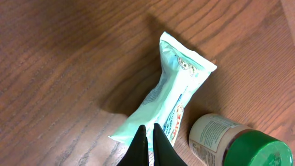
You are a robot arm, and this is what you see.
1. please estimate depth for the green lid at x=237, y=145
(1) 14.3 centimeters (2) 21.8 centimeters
(1)
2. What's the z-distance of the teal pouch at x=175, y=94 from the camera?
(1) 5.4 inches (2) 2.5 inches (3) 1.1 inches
(1)
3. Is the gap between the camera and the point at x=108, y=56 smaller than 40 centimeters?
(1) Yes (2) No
(1)
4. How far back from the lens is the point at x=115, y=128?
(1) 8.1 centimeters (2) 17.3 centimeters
(2)
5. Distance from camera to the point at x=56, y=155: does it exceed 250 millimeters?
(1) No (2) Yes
(1)
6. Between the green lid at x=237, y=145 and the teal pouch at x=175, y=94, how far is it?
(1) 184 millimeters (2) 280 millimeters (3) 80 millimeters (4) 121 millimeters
(3)
